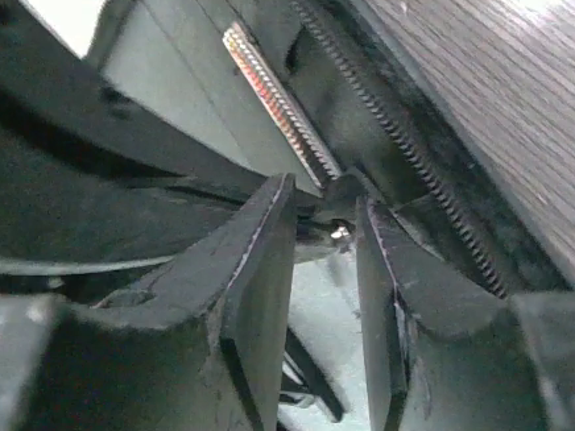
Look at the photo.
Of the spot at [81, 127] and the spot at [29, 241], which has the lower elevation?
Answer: the spot at [81, 127]
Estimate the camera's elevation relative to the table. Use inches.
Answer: 6.3 inches
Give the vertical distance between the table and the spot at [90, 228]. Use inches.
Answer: 4.1 inches
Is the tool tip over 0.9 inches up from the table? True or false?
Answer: true
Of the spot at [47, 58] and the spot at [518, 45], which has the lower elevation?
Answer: the spot at [518, 45]
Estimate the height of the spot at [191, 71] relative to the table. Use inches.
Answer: 0.0 inches
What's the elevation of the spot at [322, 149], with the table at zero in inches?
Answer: 0.8 inches
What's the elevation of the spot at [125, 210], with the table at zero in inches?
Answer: 3.7 inches
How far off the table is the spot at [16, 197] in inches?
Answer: 4.7 inches
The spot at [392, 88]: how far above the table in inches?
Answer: 1.9 inches
